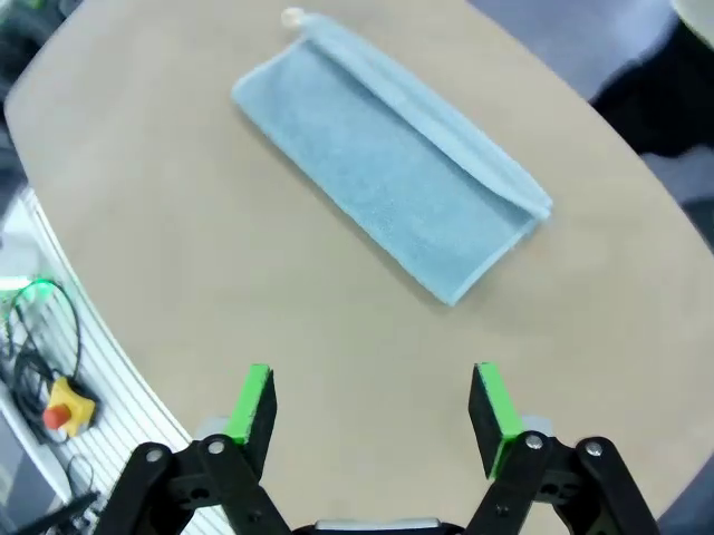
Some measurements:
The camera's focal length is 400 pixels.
[INFO] point (208, 498) distance from viewpoint: 91 mm.
[INFO] the towel at (391, 167) camera depth: 400 mm.
[INFO] depth at point (58, 402): 523 mm.
[INFO] direct distance point (350, 425)–the towel at (391, 167): 265 mm.
[INFO] point (584, 216) range from camera: 380 mm.
[INFO] camera range to point (675, 388): 351 mm.
[INFO] point (87, 183) distance from lens: 454 mm.
